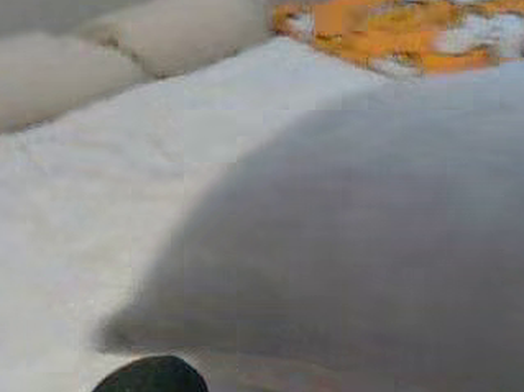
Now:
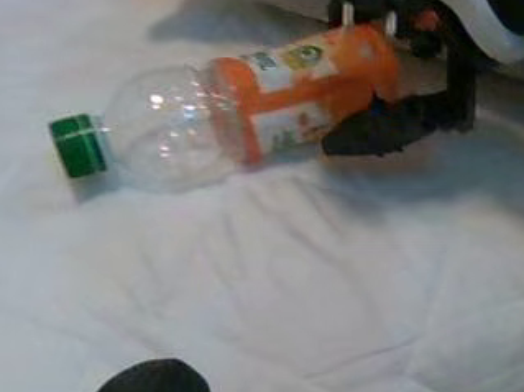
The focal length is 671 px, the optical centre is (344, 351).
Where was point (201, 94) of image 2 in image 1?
out of view
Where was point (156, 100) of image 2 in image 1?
out of view
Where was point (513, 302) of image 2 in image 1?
out of view
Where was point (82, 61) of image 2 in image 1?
out of view
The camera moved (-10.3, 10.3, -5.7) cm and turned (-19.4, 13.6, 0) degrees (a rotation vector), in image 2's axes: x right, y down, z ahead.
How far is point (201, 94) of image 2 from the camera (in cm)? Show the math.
In image 1: out of view, so can't triangulate
Depth by eye ≈ 35.4 cm
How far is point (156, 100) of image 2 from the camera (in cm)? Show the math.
In image 1: out of view, so can't triangulate
Depth by eye ≈ 37.2 cm
